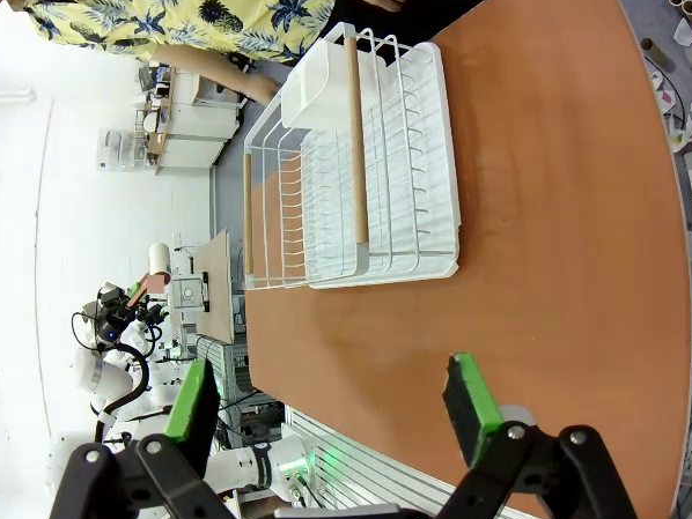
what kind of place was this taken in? It looks like a robotics lab or workshop with white walls.
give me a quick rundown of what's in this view A white wire dish rack with wooden handles sits on a brown tabletop, with a person in a yellow patterned shirt next to it. The gripper's two black fingers with green tips are at the edge of the frame. Behind the table there's a white-walled room with robot equipment and a cabinet with stuff on it.
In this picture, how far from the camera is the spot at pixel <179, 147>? About 3.68 m.
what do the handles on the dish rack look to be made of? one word Wood
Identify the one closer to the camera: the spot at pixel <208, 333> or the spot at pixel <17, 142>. The spot at pixel <208, 333>.
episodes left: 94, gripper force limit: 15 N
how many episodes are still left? 94 episodes
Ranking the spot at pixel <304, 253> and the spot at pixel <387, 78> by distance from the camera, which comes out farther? The spot at pixel <304, 253>.
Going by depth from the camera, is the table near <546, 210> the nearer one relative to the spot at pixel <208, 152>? Yes.
